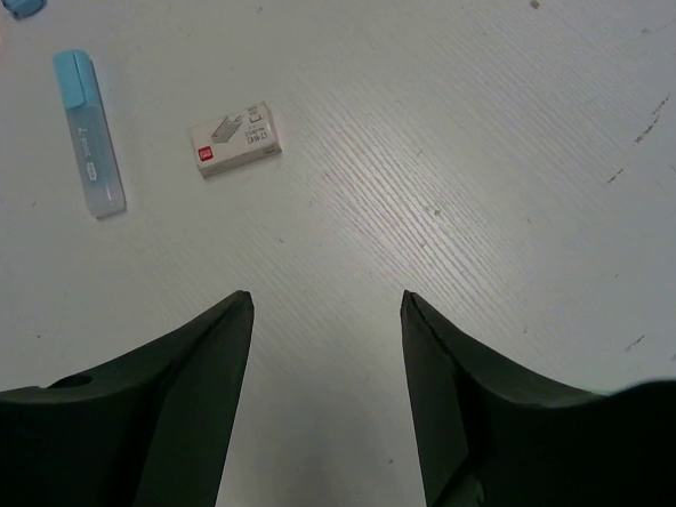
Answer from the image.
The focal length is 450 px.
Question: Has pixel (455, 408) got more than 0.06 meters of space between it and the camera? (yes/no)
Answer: Yes

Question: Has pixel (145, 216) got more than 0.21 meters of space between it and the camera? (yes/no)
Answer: Yes

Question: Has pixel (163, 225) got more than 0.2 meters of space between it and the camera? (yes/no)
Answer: Yes

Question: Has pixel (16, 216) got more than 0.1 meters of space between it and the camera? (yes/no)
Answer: Yes

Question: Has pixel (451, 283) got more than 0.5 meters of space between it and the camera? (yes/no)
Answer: No

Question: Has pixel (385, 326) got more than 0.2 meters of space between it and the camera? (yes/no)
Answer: Yes

